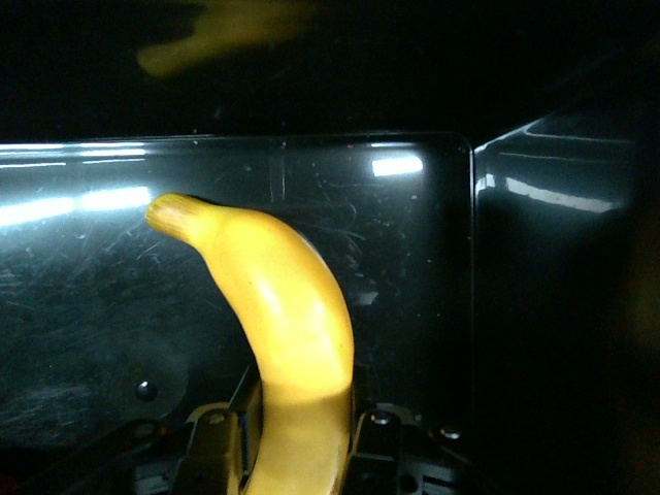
[request] Range to the spot at <573, 138>? A rough figure will do.
[reply] approx. 125 mm
[request] How far off is the spot at <573, 138> from the spot at <456, 158>? A rough figure will do.
[reply] approx. 57 mm
[request] Need to know how much deeper the spot at <345, 413> is than the spot at <621, 298>. A rough figure will do.
[reply] approx. 32 mm
[request] What distance is the spot at <185, 347> from the camera at? A rough figure will do.
[reply] approx. 175 mm
[request] Say whether the spot at <456, 158> is located less than 410 mm from the camera that shot this.
[reply] yes
[request] Camera-to-spot at <39, 274> range? A rough figure will do.
[reply] approx. 168 mm
[request] Please report the distance between the lens and the spot at <493, 270>. A rough figure will do.
[reply] approx. 169 mm
